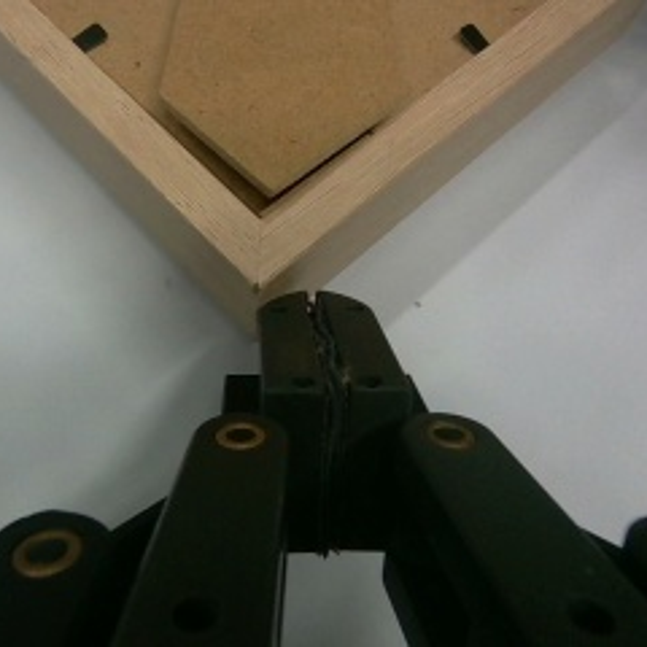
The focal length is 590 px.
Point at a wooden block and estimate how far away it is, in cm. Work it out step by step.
Pixel: (281, 82)
Edge pixels: (163, 98), (403, 98)
Size in pixels = 403 − 163 = 240 px
Physical size ≈ 5.1 cm
Depth = focal length × physical size ÷ size in pixels = 590 × 5.1 ÷ 240 = 12.5 cm
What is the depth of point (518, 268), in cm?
12.7
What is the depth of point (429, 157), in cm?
10.2
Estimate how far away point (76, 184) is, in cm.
13.4
